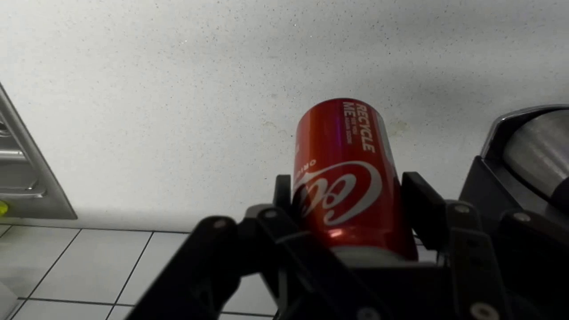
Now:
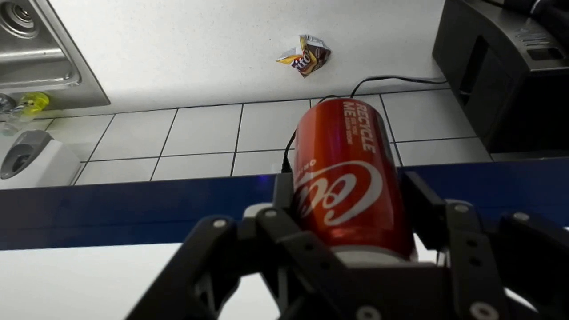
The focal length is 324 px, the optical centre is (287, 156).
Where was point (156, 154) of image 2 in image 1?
[111, 300]
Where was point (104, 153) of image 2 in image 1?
[51, 288]
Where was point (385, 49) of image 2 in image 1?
hidden
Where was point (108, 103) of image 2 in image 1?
[75, 218]
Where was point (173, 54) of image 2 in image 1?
[154, 180]
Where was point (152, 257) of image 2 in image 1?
out of view
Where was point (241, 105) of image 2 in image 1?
hidden
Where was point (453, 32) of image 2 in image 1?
[482, 205]
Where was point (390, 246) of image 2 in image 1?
on the gripper
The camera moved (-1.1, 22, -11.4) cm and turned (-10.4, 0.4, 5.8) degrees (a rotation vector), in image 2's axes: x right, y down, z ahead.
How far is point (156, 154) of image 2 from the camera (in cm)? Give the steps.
Same point in image 1: (111, 300)
Lens distortion: small
Corrected for the turn = (111, 300) rotated by (10.4, -0.4, -5.8) degrees = (131, 250)
Disparity in y = 250 - 154 = 96 px
Pixels from centre = 250 - 156 = 94 px
Depth = (focal length * move down - pixels from centre * move ahead) / disparity = (324 * 22 - 94 * (-11.4)) / 96 = (7128 - (-1071.6)) / 96 = 8199.6 / 96 = 85.4 cm
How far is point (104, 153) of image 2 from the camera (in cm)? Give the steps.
Same point in image 1: (51, 288)
Lens distortion: small
Corrected for the turn = (51, 288) rotated by (10.4, -0.4, -5.8) degrees = (73, 245)
Disparity in y = 245 - 153 = 92 px
Pixels from centre = 245 - 156 = 89 px
Depth = (focal length * move down - pixels from centre * move ahead) / disparity = (324 * 22 - 89 * (-11.4)) / 92 = (7128 - (-1014.6)) / 92 = 8142.6 / 92 = 88.5 cm
